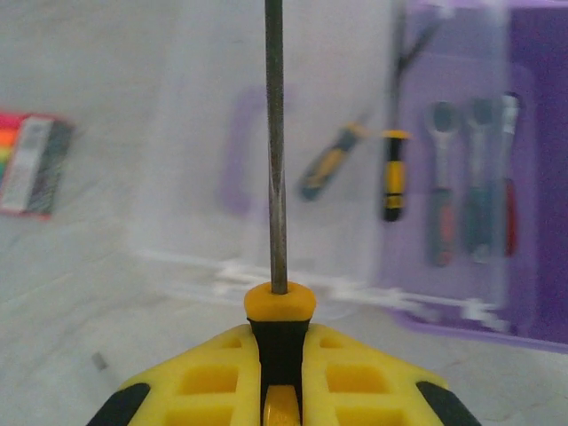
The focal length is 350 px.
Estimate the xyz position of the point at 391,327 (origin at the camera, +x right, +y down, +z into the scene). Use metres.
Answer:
(0.094, 0.095, 0.290)

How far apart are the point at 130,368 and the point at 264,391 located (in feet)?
0.817

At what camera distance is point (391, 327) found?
29.0cm

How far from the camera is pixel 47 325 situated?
0.954 feet

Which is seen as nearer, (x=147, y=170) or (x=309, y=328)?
(x=309, y=328)

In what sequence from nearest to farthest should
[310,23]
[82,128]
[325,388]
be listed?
[325,388]
[82,128]
[310,23]

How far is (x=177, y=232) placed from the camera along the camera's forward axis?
0.307m

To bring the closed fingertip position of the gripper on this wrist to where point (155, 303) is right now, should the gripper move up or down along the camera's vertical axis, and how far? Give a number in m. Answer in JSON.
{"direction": "down", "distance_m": 0.040}

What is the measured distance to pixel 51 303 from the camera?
11.59 inches

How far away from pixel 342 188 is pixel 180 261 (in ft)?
0.513

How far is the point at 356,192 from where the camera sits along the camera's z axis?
0.314m

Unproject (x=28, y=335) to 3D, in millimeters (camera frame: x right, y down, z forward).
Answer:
(-210, 102, 289)

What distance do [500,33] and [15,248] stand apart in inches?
18.64

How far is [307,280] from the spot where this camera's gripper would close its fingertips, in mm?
208

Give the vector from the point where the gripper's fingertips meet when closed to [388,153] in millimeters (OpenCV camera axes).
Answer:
(72, -76, 138)

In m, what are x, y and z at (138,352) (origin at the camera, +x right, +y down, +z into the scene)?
(-0.117, 0.115, 0.286)

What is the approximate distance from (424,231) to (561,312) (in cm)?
11.6

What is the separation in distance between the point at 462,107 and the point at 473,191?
0.084 meters

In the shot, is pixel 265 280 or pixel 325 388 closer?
pixel 325 388

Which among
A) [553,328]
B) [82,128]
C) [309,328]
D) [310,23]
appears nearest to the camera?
[309,328]

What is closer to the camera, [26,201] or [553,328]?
[553,328]

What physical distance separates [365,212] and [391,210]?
88 mm

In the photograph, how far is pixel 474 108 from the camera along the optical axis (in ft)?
1.077

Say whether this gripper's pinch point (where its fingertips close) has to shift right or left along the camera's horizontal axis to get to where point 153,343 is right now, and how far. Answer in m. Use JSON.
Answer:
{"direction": "left", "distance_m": 0.105}

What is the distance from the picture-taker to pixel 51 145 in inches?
12.18

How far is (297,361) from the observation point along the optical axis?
8.3cm

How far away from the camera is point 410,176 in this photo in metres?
0.315
